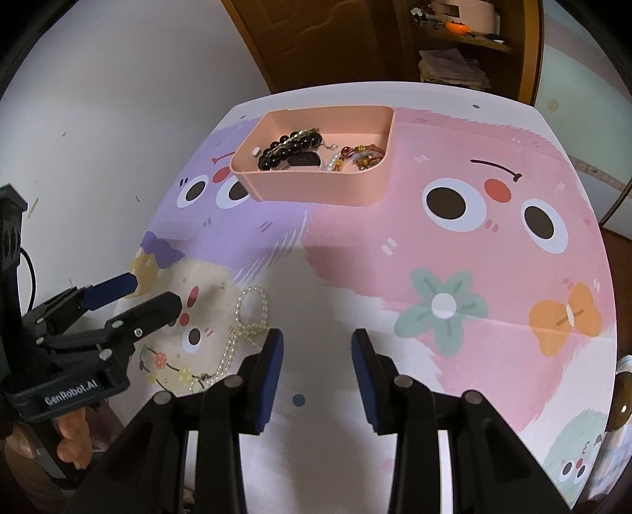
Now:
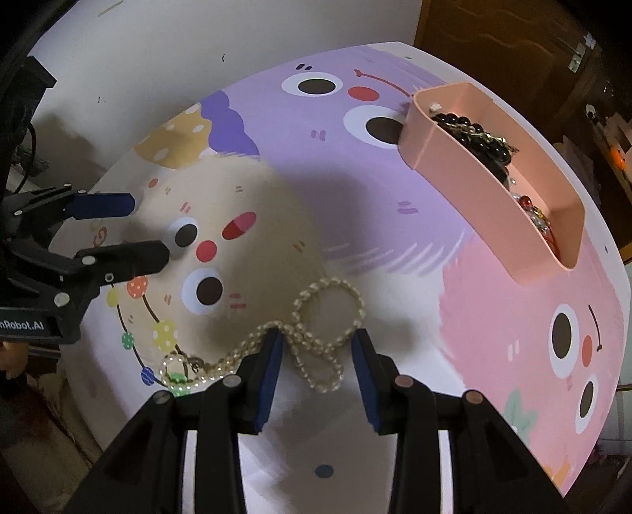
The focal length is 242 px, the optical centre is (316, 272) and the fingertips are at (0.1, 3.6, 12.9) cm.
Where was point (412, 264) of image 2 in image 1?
[280, 252]
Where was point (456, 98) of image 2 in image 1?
[272, 126]
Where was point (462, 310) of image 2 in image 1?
[325, 253]
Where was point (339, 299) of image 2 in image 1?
[250, 297]
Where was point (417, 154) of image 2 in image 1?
[255, 193]
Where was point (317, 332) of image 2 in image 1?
[251, 320]
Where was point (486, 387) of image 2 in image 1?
[380, 284]
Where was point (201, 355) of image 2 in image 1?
[206, 372]
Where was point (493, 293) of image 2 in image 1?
[346, 227]
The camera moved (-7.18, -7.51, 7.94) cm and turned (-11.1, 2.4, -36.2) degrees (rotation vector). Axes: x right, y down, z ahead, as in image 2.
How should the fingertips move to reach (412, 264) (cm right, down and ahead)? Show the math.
Match in image 1: (280, 252)
Lens distortion: small
Corrected for the turn = (280, 252) rotated by (11.1, -2.4, 36.2) degrees = (303, 184)
Shift in x = 303 − 412 = -109 px
Pixels from centre = 303 − 316 = -13 px
Depth = (focal length × move right − pixels from centre × move ahead) ÷ shift = (242 × (-7.18) − (-13) × 7.94) ÷ (-109) = (-1737.56 − (-103.22)) ÷ (-109) = -1634.34 ÷ (-109) = 15.0 cm
Right of the camera ≈ 6.3 cm
Down from the camera ≈ -0.5 cm
Offset = (right, down, depth) − fingertips = (6.3, -0.5, 15.0) − (0.1, 3.6, 12.9) = (6.2, -4.1, 2.1) cm
Would the fingertips close on that exact spot? no
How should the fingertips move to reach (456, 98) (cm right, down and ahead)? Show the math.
Match in image 1: (272, 126)
Lens distortion: too large to triangulate
Depth ≈ 16.8 cm
Right of the camera ≈ 14.4 cm
Down from the camera ≈ -17.8 cm
Offset = (right, down, depth) − fingertips = (14.4, -17.8, 16.8) − (0.1, 3.6, 12.9) = (14.3, -21.4, 3.9) cm
Would the fingertips close on that exact spot? no
